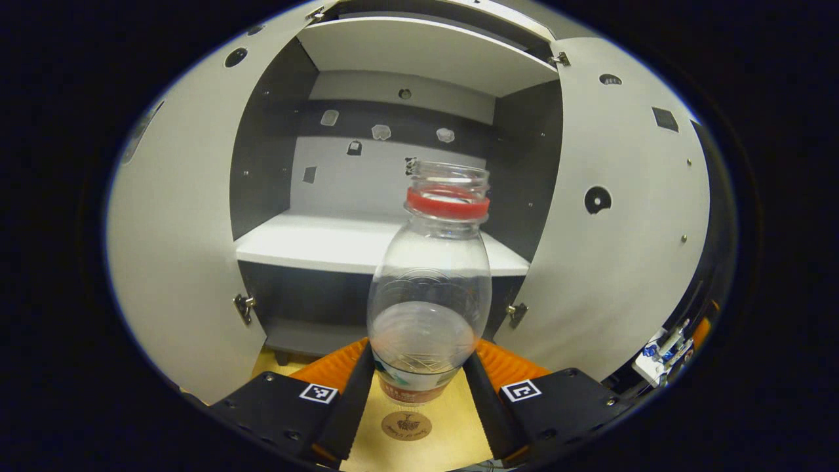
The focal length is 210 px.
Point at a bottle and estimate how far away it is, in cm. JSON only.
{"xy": [429, 299], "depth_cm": 8.2}
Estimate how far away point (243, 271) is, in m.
0.221
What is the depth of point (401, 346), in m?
0.087
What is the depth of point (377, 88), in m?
0.386
